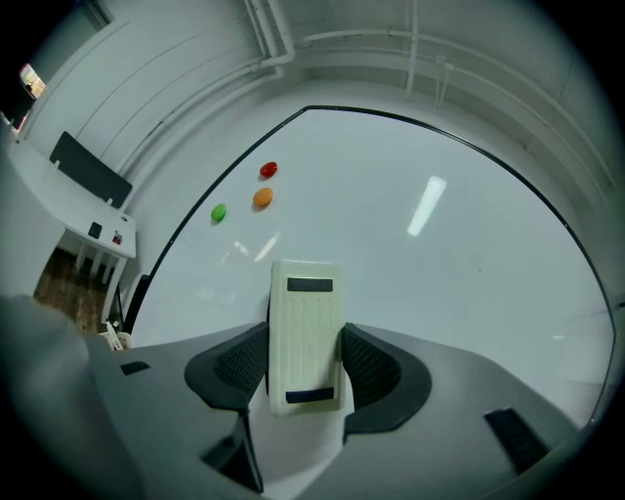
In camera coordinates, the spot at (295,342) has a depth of 0.082 meters.
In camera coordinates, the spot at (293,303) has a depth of 0.089 meters.
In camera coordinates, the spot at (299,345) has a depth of 0.082 meters.
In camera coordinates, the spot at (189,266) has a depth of 0.186 meters.
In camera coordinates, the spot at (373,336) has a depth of 0.073 meters.
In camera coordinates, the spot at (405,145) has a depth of 0.170 meters.
